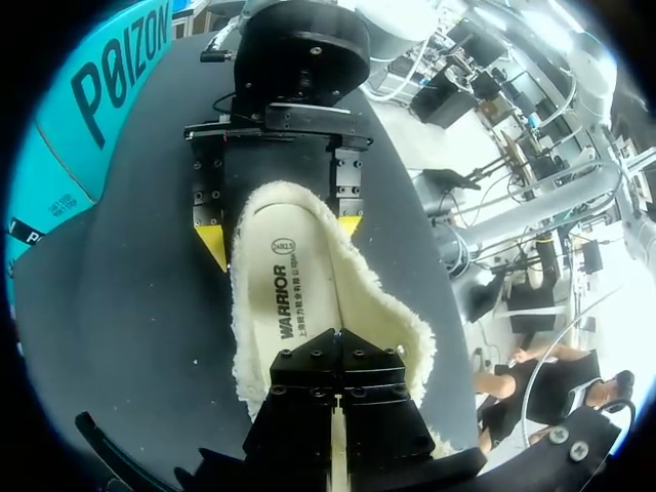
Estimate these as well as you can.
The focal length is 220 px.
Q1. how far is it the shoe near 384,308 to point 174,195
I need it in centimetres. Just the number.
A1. 19.3

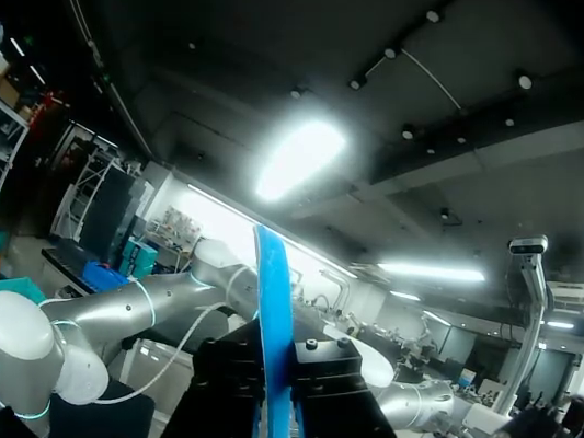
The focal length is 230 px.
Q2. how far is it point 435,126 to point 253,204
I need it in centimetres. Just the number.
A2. 374.2

